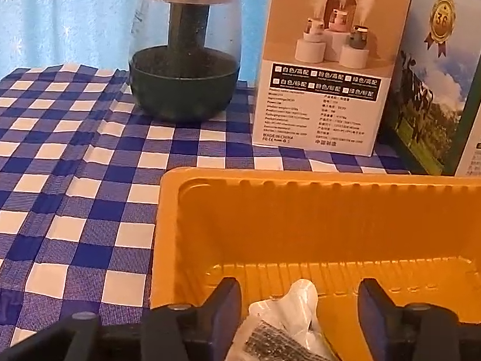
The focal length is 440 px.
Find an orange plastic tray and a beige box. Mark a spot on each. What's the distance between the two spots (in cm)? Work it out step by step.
Orange plastic tray: pixel (447, 242), depth ~ 34.0 cm
Beige box: pixel (334, 28), depth ~ 40.0 cm
Offset in the image plane ~ 21.5 cm
Depth offset = 40.0 - 34.0 = 6.0 cm
Straight-line distance = sqrt(offset in the image plane**2 + depth offset**2) = sqrt(21.5**2 + 6.0**2) = 22.3 cm
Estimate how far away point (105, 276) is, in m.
0.275
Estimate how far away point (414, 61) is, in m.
0.448
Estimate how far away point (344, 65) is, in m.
0.421
